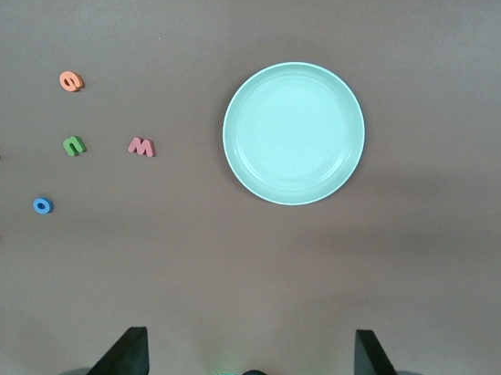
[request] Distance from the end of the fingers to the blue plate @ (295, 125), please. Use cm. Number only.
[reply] 38.7
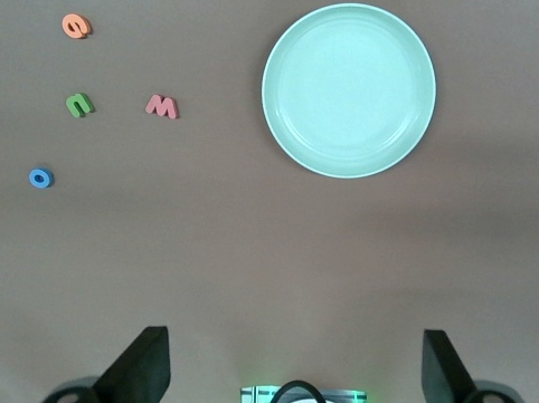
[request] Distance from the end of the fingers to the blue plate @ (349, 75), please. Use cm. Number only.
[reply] 38.8
